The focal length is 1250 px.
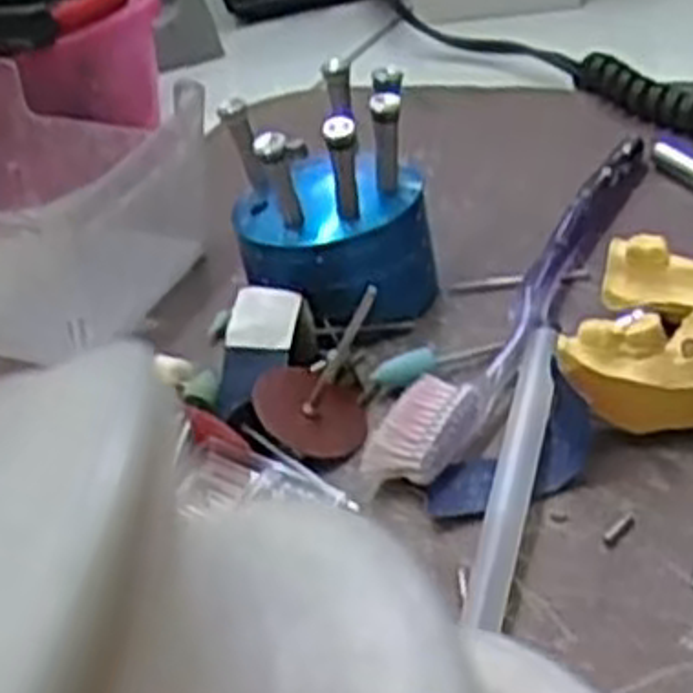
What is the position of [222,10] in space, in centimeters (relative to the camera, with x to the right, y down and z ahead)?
(-6.4, -17.3, 64.9)

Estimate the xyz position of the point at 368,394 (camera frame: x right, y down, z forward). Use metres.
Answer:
(0.006, 0.014, 0.356)

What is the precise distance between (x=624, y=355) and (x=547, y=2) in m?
0.326

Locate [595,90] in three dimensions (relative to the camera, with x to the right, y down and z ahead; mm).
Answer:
(96, -99, 496)

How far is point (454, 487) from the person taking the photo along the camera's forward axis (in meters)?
0.314

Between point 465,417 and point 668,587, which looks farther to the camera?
point 465,417

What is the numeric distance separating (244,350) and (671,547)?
0.134 meters

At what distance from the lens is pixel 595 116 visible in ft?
1.593

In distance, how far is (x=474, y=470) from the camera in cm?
31.7

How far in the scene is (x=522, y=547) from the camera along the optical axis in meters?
0.294

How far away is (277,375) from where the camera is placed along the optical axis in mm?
348

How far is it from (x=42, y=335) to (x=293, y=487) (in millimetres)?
112

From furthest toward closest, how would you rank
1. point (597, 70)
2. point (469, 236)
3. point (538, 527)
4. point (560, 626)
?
point (597, 70)
point (469, 236)
point (538, 527)
point (560, 626)

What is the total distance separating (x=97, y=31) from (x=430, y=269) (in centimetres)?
17.9

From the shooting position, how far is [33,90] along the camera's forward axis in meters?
0.501

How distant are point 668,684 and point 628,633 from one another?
0.016 m

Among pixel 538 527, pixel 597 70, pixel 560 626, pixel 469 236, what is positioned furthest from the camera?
pixel 597 70

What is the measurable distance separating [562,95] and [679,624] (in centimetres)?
28.7

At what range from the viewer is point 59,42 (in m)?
0.479

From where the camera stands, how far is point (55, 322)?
1.247 feet

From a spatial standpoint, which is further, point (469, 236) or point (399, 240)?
point (469, 236)

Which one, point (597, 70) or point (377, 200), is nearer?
point (377, 200)

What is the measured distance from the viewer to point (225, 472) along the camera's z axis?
0.324 metres
